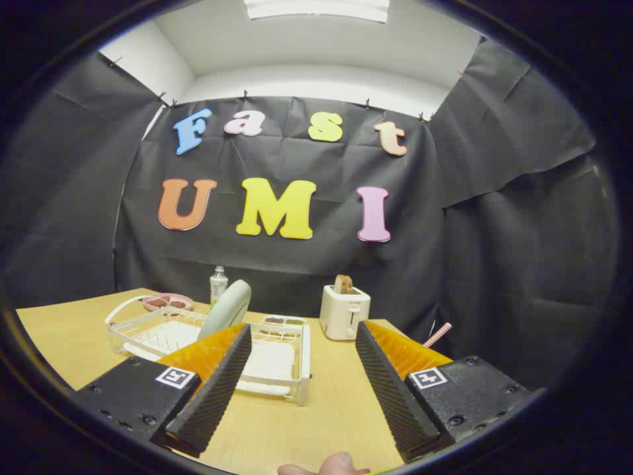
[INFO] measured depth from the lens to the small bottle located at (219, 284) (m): 0.619
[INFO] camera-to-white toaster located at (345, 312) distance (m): 0.572
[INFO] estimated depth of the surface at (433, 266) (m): 0.951
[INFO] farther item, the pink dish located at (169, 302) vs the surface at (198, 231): surface at (198, 231)
